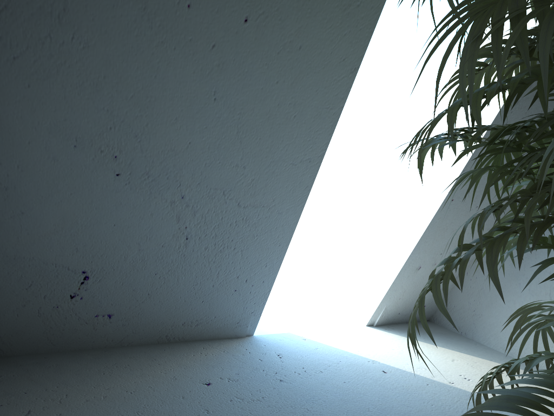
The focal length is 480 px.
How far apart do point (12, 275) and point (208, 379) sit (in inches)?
32.3

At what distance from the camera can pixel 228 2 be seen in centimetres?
129

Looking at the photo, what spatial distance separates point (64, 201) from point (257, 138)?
0.67 m

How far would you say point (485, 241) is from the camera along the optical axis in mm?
694

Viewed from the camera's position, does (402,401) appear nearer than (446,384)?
Yes

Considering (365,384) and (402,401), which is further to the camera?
(365,384)

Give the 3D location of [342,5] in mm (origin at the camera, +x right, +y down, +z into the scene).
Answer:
(189, -586, 1391)

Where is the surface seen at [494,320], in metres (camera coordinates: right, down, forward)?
(1.09, 0.56, 2.39)

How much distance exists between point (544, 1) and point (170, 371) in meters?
1.85

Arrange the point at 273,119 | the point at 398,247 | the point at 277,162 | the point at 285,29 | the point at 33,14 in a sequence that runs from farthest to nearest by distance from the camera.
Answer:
the point at 398,247 > the point at 277,162 > the point at 273,119 > the point at 285,29 > the point at 33,14

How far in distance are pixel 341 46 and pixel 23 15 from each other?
875 millimetres

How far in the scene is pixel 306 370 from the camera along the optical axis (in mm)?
2014

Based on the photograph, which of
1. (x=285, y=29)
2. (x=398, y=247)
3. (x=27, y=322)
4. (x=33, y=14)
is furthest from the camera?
(x=398, y=247)

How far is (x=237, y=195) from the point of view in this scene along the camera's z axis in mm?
1764

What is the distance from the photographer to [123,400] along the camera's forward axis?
1674mm

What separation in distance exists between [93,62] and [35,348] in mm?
1321

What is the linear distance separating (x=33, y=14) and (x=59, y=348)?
1.43 meters

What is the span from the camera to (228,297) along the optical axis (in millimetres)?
2152

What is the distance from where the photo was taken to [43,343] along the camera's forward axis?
2.01 m

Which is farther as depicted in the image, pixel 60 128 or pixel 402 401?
pixel 402 401

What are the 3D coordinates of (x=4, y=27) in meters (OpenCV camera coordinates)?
(-0.67, -0.45, 1.19)

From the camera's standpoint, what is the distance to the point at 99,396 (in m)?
1.69

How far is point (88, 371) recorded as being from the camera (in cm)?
190
